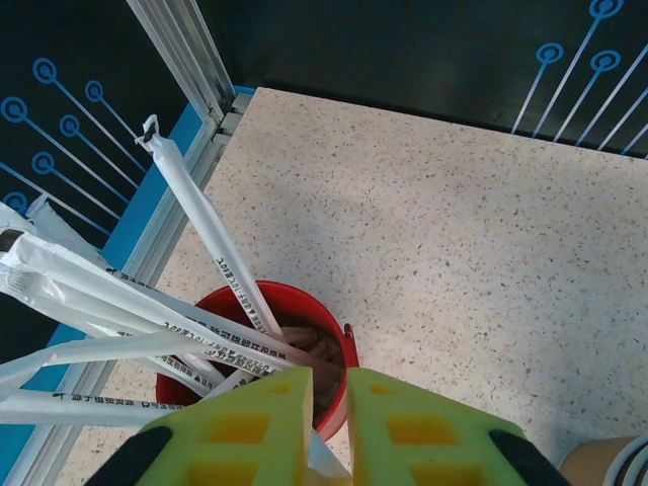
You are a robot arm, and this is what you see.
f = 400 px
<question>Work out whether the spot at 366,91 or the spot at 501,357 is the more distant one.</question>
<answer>the spot at 366,91</answer>
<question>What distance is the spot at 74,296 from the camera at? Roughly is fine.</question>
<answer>15cm</answer>
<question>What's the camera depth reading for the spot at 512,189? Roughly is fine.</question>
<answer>34cm</answer>
